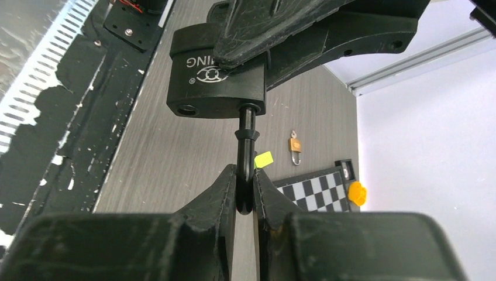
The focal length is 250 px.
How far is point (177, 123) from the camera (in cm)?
42.9
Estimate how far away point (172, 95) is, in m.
0.135
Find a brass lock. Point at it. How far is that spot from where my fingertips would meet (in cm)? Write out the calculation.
Where the fingertips would meet: pixel (244, 169), depth ~ 14.9 cm
Brass lock: pixel (295, 144), depth ~ 61.2 cm
Forward = object depth - fingertip depth = 61.2 - 14.9 = 46.3 cm
Right of the fingertips ~ 11.3 cm
Down from the fingertips ~ -0.8 cm
Total distance = sqrt(forward**2 + right**2 + down**2) = sqrt(46.3**2 + 11.3**2 + (-0.8)**2) = 47.7 cm
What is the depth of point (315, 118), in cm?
72.4
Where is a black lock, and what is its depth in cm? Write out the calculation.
Pixel: (210, 91)
Edge pixels: (171, 69), (264, 72)
Span in the image = sqrt((264 - 171)**2 + (72 - 69)**2) = 93 px
Real span ~ 5.1 cm
Depth = focal length * real span / span in the image = 250 * 5.1 / 93 = 13.7 cm
